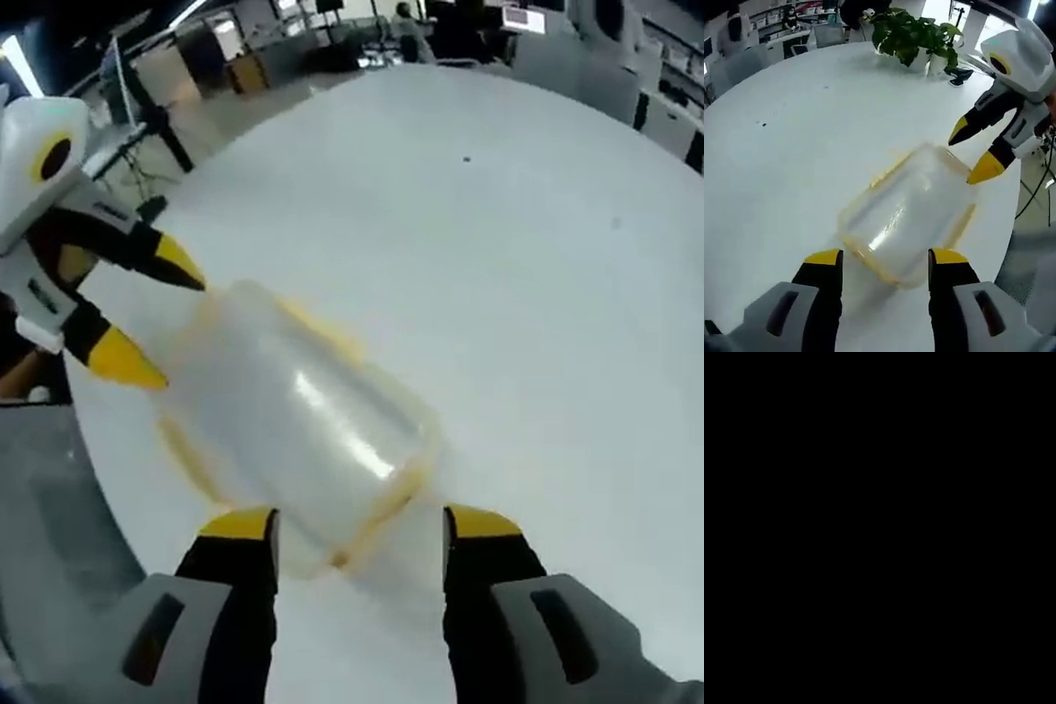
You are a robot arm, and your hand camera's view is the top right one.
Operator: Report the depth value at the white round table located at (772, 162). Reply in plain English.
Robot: In this image, the depth of the white round table located at (772, 162) is roughly 9.6 inches.
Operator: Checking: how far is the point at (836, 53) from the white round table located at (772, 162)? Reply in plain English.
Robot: The point at (836, 53) and the white round table located at (772, 162) are 28.3 inches apart.
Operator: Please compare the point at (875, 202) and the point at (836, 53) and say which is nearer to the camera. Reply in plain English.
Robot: The point at (875, 202) and the point at (836, 53) differ in depth, and the closer of them is the point at (875, 202).
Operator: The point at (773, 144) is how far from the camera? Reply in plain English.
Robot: The point at (773, 144) sits 10.4 inches from the camera.
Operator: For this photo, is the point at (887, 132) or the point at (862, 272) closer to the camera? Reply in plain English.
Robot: The point at (887, 132) and the point at (862, 272) differ in depth, and the closer of them is the point at (862, 272).
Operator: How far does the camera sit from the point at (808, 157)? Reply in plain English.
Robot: The distance between the lens and the point at (808, 157) is 10.1 inches.
